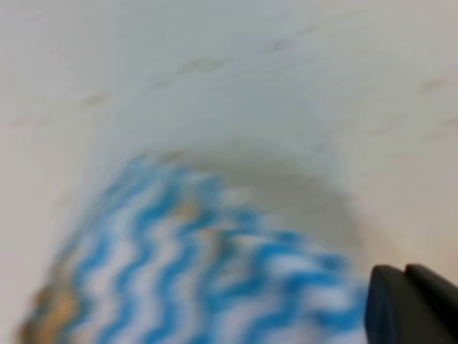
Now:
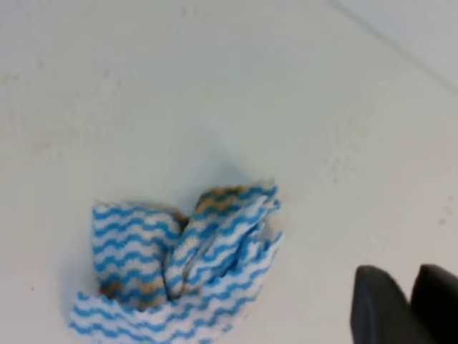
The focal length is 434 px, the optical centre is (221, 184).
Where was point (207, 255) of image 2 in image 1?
out of view
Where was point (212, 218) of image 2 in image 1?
out of view
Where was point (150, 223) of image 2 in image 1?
out of view
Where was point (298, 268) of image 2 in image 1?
out of view
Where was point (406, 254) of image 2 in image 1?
out of view
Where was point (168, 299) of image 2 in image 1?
out of view
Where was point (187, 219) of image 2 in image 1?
out of view
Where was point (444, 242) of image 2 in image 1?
out of view
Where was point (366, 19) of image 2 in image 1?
out of view
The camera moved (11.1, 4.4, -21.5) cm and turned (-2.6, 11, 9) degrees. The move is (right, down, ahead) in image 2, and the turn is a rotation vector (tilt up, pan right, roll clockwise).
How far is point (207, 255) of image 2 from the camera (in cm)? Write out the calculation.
In image 1: out of view, so can't triangulate
Depth by eye ≈ 36.3 cm
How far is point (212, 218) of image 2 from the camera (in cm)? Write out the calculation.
In image 1: out of view, so can't triangulate
Depth by eye ≈ 37.6 cm
